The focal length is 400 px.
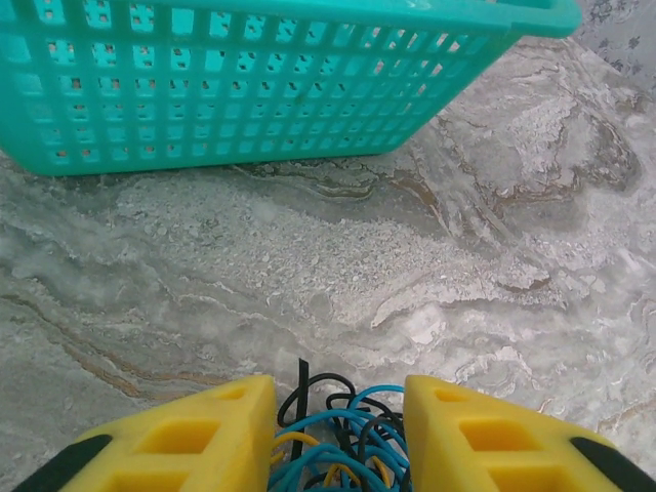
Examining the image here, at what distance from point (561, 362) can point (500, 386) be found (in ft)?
0.14

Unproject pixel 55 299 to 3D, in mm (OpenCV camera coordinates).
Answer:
(-100, 19, 144)

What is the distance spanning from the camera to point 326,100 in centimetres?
16.8

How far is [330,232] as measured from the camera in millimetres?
199

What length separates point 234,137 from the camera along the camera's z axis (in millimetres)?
176

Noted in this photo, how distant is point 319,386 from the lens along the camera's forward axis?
0.15 meters

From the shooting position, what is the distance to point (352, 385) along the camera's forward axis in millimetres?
156

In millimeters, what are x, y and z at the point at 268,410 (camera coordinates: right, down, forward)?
(-14, 36, 88)

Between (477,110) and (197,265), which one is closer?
(197,265)

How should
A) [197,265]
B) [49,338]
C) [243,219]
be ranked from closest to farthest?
[49,338] → [197,265] → [243,219]

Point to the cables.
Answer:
(330, 451)

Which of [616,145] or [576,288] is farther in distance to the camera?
[616,145]

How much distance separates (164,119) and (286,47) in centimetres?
5.4

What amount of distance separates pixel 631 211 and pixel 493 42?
21.1 cm

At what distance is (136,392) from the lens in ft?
0.45

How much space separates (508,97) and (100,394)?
0.35 meters

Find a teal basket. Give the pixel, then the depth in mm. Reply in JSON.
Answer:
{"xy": [257, 83], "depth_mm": 145}

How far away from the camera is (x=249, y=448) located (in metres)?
0.07

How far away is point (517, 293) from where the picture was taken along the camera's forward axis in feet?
0.70
